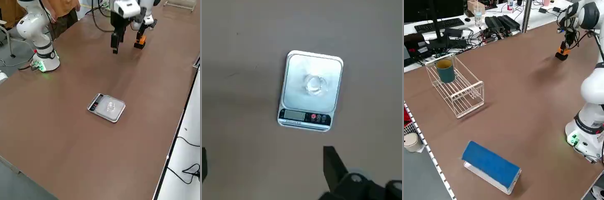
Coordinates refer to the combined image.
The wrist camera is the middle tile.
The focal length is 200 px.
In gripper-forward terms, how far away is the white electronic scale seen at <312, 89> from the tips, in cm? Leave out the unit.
34.4
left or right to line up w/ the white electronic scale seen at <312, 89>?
right
